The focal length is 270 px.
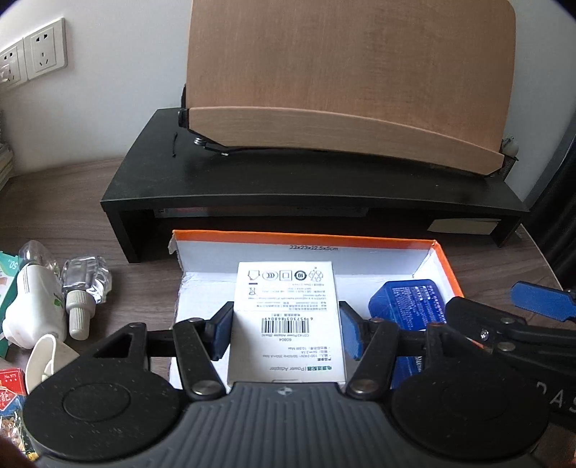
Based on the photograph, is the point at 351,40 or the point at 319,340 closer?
the point at 319,340

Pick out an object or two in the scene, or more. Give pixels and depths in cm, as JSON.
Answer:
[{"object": "orange tray", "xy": [306, 238], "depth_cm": 20.9}]

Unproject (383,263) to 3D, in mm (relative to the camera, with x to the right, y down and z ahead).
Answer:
(87, 16, 233)

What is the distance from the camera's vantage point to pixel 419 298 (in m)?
0.20

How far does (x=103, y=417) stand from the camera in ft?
0.13

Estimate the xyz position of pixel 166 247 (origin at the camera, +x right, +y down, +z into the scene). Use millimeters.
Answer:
(-117, 2, 243)

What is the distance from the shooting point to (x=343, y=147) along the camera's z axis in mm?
234

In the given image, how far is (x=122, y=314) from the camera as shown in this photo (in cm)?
19.1

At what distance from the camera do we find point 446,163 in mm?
259

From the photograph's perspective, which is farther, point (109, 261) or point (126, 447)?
point (109, 261)

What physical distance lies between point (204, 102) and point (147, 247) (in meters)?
0.15

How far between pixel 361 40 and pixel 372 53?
0.051ft

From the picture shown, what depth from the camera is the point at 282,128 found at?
0.705ft

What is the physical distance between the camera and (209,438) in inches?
1.68

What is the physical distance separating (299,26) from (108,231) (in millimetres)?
279

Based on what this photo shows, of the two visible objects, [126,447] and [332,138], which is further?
[332,138]

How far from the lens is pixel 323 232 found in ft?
0.93

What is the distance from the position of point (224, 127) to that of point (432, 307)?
227 millimetres
